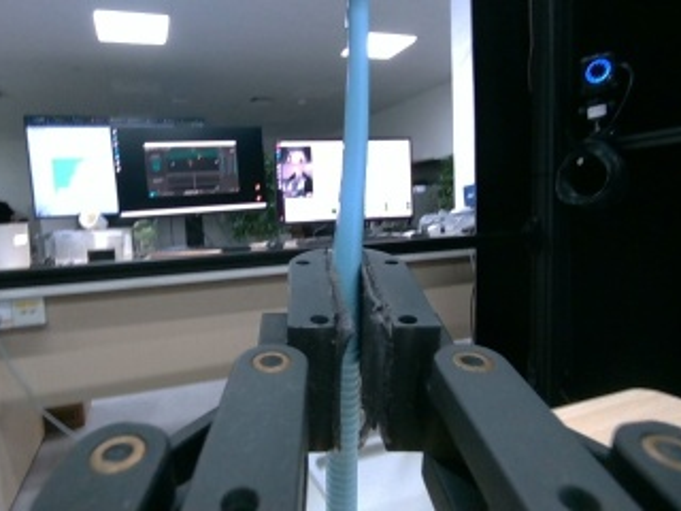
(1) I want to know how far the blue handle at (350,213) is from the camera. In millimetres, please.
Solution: 106
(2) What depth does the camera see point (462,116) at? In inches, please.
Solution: 97.4
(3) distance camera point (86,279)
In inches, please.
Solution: 36.5
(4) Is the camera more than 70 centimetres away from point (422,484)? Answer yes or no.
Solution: no
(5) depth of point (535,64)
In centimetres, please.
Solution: 130.0
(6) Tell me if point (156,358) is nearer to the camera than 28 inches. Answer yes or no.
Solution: no
